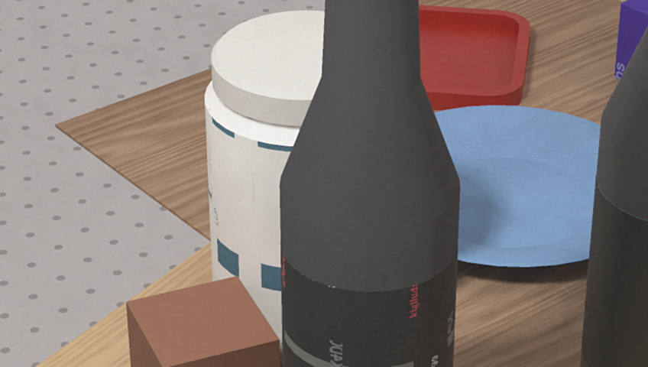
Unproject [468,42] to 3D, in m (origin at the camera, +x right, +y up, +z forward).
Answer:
(0.078, 0.076, 0.993)

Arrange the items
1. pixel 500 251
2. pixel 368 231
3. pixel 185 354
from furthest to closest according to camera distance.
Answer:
pixel 500 251 > pixel 185 354 > pixel 368 231

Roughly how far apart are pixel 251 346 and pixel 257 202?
5.7cm

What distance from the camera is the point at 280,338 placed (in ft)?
2.42

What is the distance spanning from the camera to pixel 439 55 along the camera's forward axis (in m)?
0.98

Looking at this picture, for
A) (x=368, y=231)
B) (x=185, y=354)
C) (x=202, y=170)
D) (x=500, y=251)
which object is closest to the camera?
(x=368, y=231)

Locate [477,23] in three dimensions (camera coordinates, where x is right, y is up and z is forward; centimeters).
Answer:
(8.3, 8.7, 100.9)

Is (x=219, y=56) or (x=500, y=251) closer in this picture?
(x=219, y=56)

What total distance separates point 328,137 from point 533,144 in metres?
0.32

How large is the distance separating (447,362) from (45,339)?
130.8 centimetres

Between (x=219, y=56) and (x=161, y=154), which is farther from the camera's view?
(x=161, y=154)

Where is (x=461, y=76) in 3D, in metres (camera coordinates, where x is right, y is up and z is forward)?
(0.071, 0.056, 0.960)

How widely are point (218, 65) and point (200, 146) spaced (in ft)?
0.67

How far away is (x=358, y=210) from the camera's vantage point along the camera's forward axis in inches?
23.14

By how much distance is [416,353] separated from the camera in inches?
24.37

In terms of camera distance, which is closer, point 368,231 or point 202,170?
point 368,231

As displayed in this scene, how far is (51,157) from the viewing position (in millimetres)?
2209

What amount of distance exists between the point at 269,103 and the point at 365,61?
0.12 m

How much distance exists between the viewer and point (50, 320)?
6.319ft

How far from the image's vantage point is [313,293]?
1.998ft

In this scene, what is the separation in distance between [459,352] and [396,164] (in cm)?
19.5

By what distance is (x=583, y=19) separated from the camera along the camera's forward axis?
1022mm

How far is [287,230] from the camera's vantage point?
609 mm
